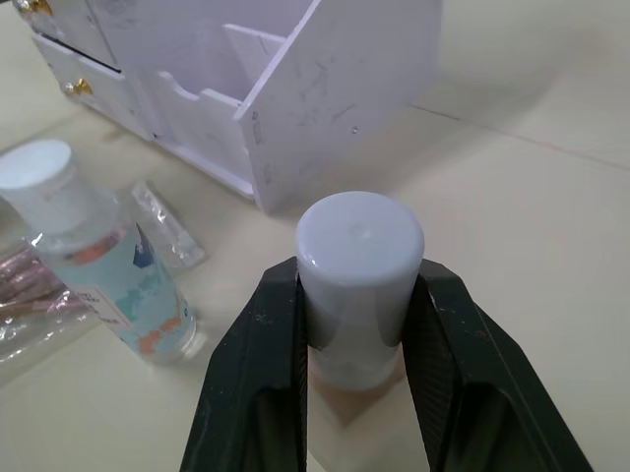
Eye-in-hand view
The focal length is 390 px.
The drawers at (70, 60) or the beige bottle at (360, 285): which one is farther away from the camera? -> The more distant is the drawers.
What's the spatial distance between the drawers at (70, 60) and the beige bottle at (360, 285)? -> Best guess: 307 millimetres.
Give me the width of the beige bottle at (360, 285), please. -> About 21 millimetres, judging by the image.
